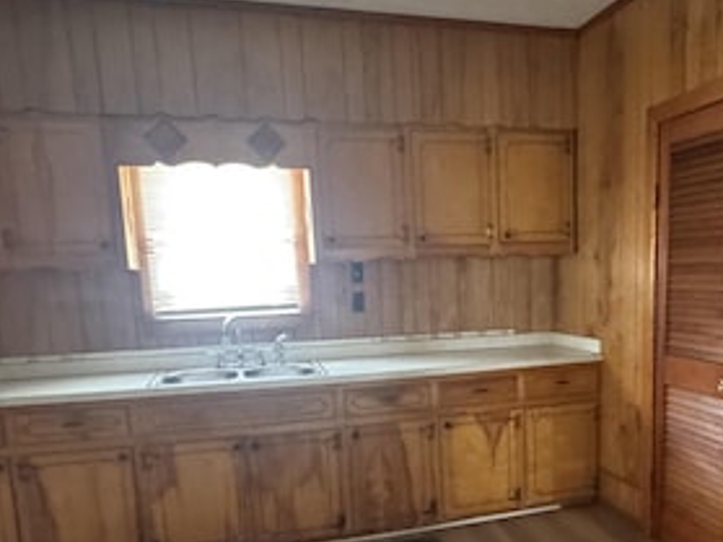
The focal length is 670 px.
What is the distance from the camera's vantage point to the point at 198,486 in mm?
3250

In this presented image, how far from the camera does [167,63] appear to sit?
12.1ft

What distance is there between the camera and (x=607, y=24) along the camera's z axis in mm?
3647

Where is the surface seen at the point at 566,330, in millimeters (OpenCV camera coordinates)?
(1304, 383, 4053)

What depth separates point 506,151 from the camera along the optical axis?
3.93m

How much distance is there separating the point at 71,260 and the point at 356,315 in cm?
144

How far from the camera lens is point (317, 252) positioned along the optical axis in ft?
12.2

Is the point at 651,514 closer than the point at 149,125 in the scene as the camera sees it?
Yes

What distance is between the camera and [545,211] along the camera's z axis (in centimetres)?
393

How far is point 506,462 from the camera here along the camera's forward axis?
11.6ft

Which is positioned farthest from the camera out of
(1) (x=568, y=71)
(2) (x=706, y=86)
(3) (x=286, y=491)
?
(1) (x=568, y=71)

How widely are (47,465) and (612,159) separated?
3.14 meters

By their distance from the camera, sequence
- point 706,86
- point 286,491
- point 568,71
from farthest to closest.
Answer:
1. point 568,71
2. point 286,491
3. point 706,86

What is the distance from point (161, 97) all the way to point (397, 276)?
1.49 metres

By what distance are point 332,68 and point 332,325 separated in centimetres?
137

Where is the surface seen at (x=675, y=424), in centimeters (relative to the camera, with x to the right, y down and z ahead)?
(151, 73, 293)

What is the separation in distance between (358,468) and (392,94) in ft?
6.63

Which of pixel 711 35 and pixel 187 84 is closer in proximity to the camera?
pixel 711 35

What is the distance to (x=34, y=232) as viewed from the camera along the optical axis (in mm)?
3518

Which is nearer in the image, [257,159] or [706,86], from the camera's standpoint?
[706,86]

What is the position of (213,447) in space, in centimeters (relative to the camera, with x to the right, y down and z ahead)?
(-69, 87, 327)

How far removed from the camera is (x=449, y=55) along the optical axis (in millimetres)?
3931

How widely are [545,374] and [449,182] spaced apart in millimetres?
1211
